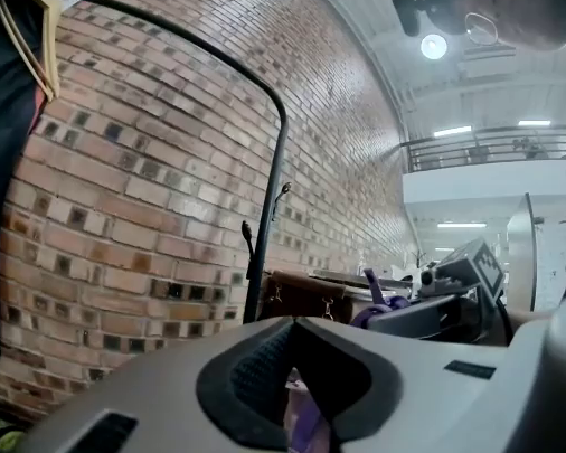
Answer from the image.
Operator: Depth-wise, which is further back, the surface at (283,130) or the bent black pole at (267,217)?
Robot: the surface at (283,130)
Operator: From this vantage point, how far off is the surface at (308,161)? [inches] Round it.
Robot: about 34 inches
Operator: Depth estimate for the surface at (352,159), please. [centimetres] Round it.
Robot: about 124 centimetres
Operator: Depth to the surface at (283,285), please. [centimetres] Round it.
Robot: about 53 centimetres
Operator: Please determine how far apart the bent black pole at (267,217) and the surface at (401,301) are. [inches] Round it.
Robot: about 12 inches
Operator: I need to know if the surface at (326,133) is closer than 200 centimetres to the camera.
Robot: yes
